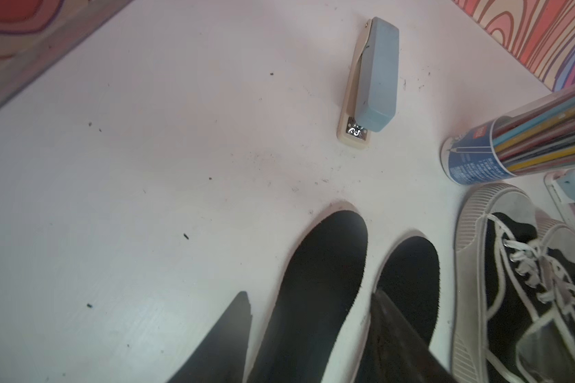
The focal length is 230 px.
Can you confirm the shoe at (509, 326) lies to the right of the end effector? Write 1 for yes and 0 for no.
1
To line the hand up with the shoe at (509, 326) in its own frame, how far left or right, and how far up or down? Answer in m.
Right: 0.198 m and down: 0.139 m.
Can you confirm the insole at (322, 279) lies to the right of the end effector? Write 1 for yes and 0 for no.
1
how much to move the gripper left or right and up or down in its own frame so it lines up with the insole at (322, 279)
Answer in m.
Right: 0.015 m and down: 0.109 m.
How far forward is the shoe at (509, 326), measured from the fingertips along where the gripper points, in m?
0.076 m.
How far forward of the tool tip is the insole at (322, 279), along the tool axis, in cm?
10.3 cm.
